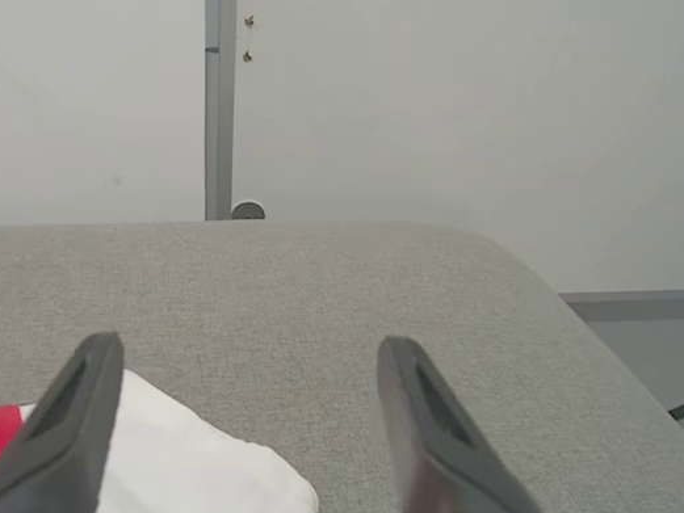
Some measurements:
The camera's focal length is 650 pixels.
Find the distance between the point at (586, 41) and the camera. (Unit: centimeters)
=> around 85.4 cm
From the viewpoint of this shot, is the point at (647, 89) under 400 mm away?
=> no
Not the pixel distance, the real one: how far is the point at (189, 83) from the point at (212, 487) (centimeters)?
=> around 48.1 cm
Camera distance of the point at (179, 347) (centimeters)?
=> around 38.1 cm
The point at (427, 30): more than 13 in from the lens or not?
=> yes
